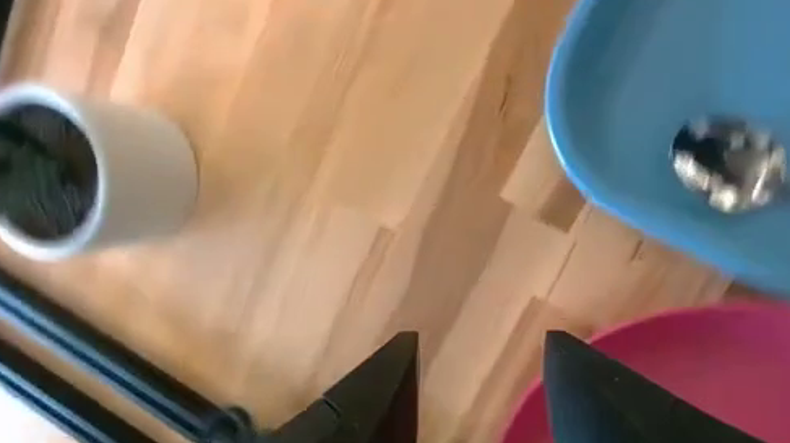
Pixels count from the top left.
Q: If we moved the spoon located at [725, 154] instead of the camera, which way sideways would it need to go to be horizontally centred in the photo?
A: left
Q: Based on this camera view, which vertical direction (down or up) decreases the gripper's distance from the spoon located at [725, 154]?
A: up
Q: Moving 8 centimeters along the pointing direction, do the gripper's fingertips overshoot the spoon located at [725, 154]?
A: no
